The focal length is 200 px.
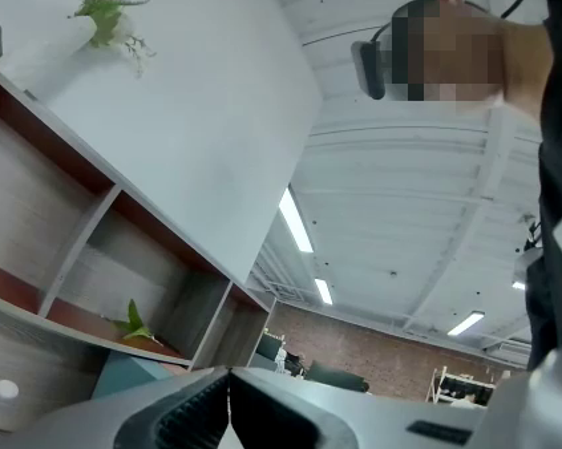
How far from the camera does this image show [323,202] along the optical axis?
2523mm

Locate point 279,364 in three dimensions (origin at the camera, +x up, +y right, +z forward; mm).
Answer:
(-1799, 68, 2232)

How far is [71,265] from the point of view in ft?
0.504

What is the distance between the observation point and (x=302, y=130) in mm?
1146

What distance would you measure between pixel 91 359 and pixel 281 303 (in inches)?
224.40

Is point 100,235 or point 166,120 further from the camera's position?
point 166,120

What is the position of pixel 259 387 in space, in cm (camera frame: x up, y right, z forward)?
(-7.3, -0.6, 7.2)

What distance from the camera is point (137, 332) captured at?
265mm

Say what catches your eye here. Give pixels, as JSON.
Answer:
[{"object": "small plant", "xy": [108, 11]}]

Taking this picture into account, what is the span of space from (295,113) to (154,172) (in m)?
0.895

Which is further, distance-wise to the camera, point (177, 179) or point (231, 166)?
point (231, 166)

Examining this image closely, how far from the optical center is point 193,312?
0.399m

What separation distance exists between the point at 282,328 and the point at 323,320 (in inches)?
45.19

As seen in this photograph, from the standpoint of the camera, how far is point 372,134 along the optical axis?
1.681 meters

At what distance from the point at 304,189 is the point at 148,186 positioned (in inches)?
85.46

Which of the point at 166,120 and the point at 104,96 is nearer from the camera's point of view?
the point at 104,96

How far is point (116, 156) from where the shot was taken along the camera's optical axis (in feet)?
1.032

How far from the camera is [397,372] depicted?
3.579 m
